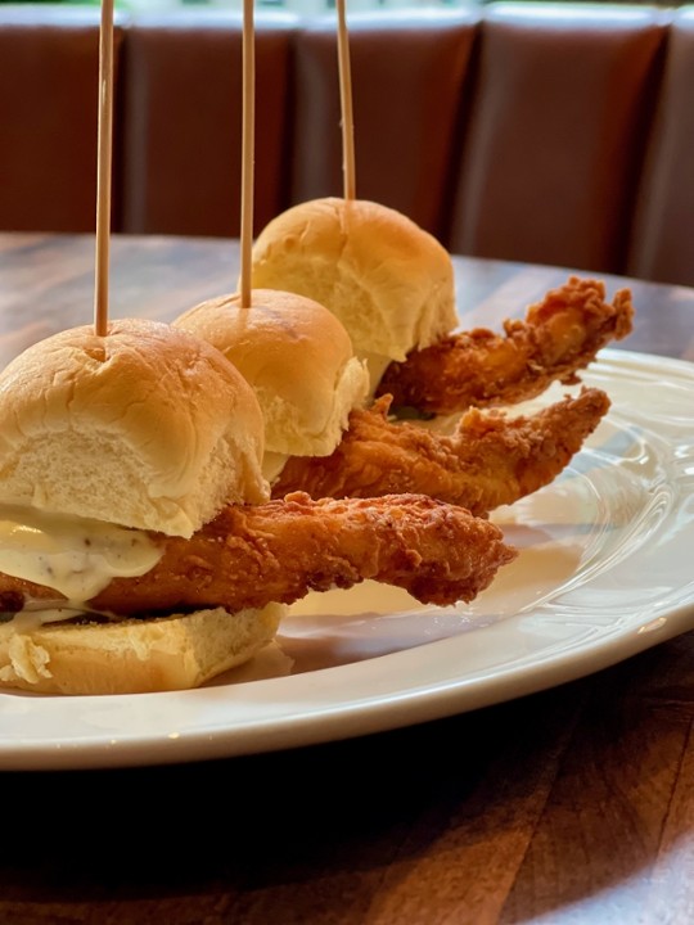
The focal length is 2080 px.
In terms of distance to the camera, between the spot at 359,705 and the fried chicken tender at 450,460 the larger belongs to the fried chicken tender at 450,460.
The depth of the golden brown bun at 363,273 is 634 mm.
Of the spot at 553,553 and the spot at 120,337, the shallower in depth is the spot at 120,337.
